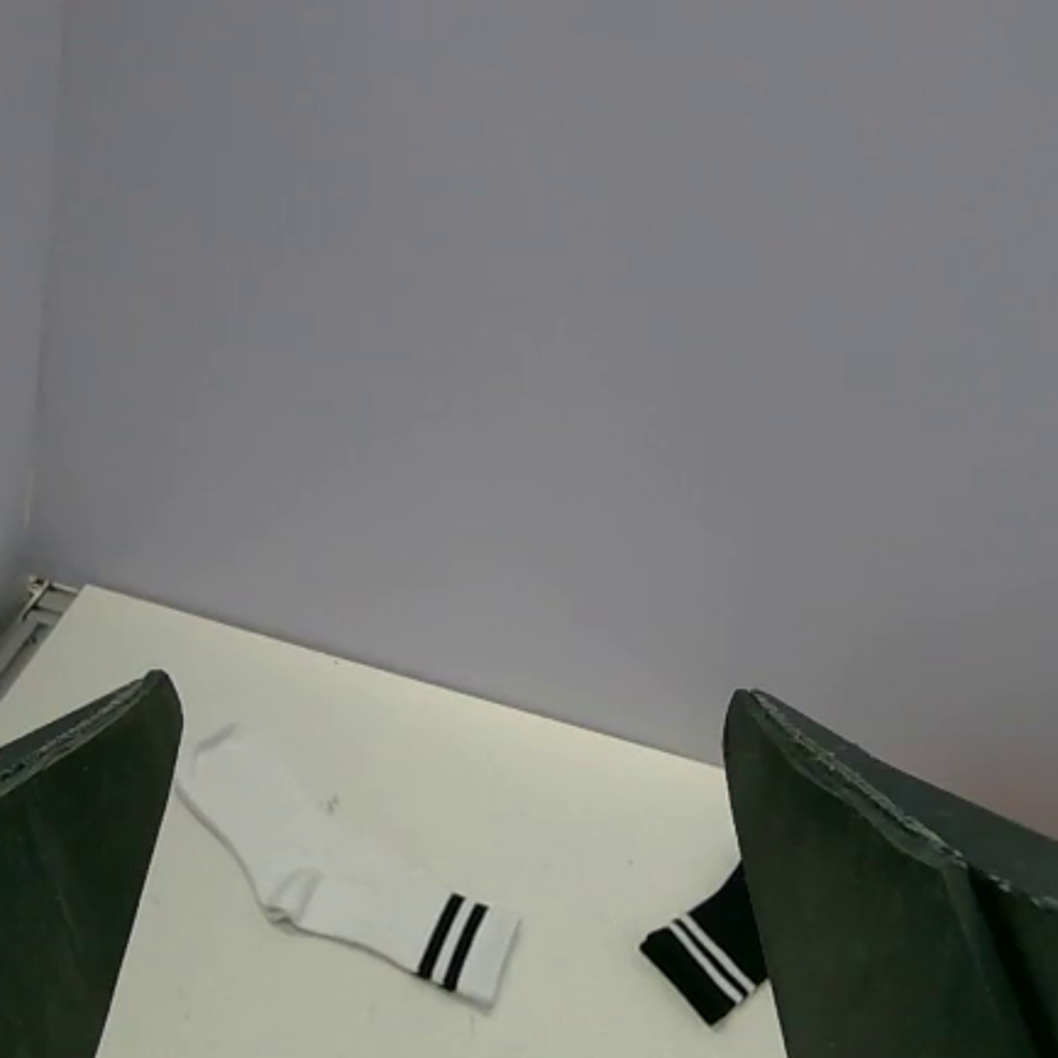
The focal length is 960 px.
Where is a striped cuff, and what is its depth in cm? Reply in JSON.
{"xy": [472, 939], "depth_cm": 64.4}
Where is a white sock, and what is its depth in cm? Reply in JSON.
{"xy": [321, 878], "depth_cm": 64.7}
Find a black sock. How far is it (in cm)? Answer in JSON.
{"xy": [704, 951], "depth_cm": 70.3}
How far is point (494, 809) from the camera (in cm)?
75.8
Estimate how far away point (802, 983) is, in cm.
11.4
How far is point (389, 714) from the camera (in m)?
0.808
